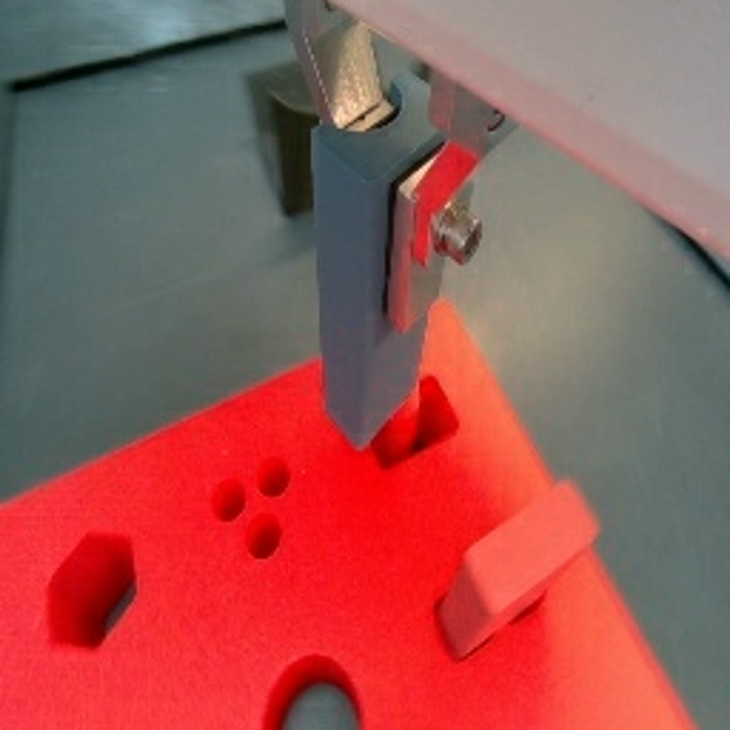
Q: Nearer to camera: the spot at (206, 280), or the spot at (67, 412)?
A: The nearer one is the spot at (67, 412).
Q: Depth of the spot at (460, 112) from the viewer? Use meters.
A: I'd estimate 0.093 m.
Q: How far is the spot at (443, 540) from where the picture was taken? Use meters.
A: Depth: 0.186 m.
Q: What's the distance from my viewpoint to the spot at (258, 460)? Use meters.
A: Depth: 0.201 m.
